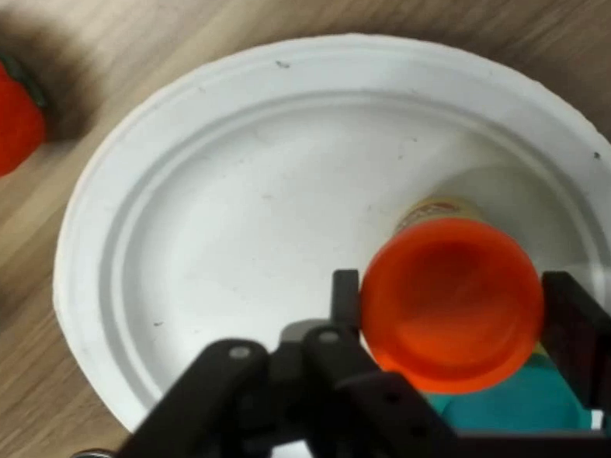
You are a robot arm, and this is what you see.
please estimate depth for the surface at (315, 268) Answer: around 22.0 centimeters
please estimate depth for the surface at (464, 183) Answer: around 19.3 centimeters
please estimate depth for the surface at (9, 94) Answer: around 17.6 centimeters
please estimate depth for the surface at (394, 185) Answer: around 19.8 centimeters
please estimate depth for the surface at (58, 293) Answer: around 21.9 centimeters
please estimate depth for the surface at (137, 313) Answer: around 22.8 centimeters
